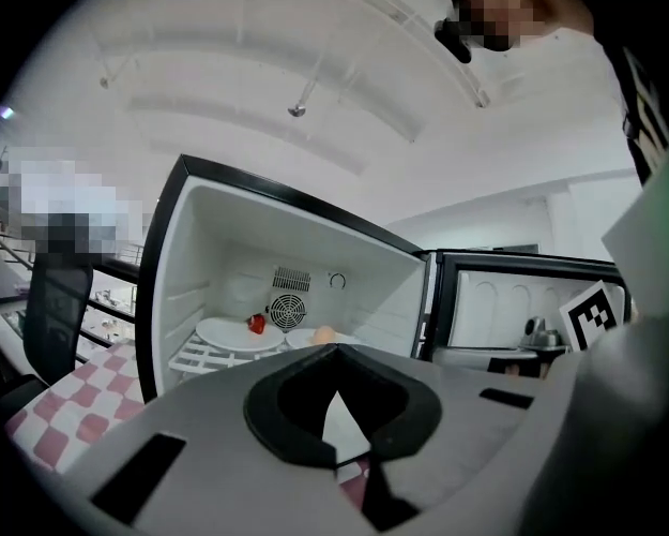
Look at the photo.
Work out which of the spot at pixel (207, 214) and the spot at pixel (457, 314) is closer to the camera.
The spot at pixel (207, 214).

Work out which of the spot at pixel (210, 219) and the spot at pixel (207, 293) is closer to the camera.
The spot at pixel (210, 219).

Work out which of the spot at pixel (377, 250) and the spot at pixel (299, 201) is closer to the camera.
The spot at pixel (299, 201).

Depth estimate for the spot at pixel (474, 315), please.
20.2 centimetres.

